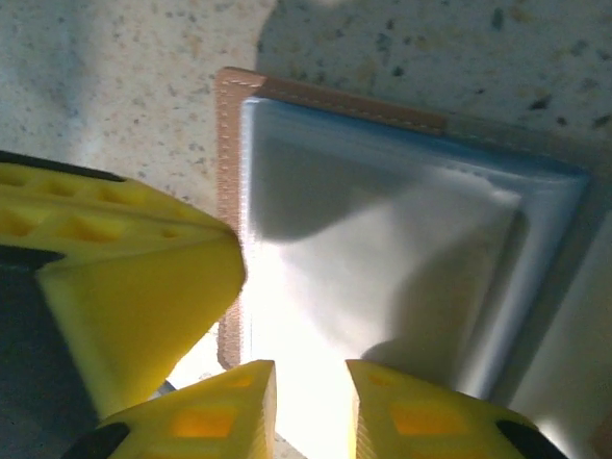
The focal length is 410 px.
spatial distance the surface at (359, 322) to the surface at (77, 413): 0.060 metres
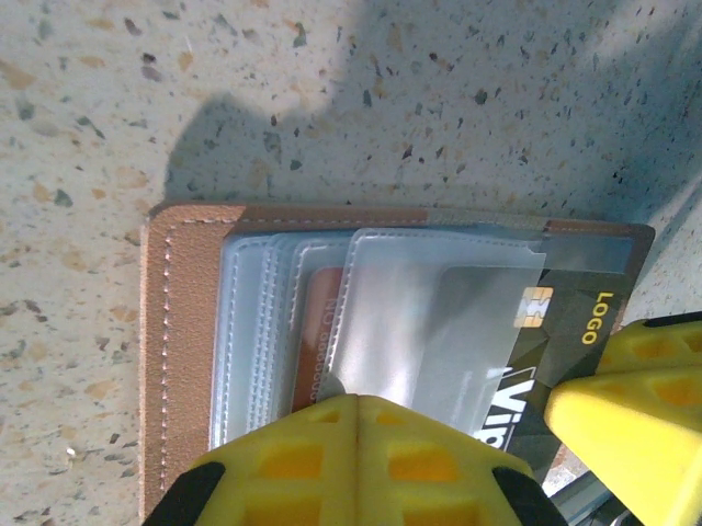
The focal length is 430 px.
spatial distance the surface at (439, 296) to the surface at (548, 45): 0.066 metres
